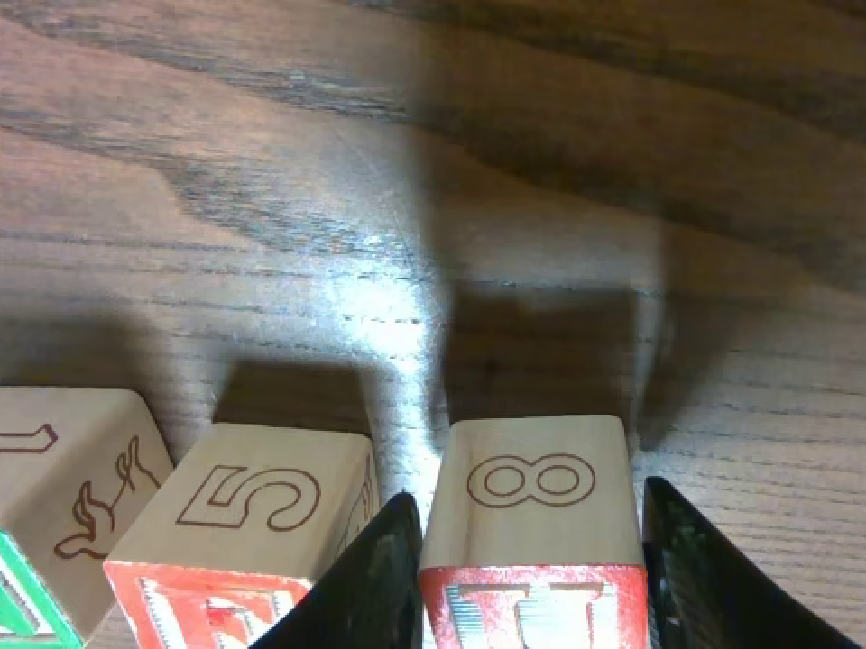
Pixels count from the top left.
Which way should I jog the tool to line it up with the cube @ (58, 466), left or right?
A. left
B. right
A
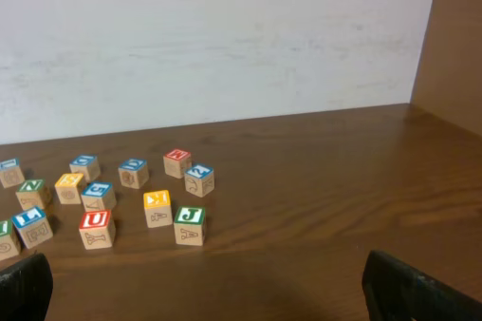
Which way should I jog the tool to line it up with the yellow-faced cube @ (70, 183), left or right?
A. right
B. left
B
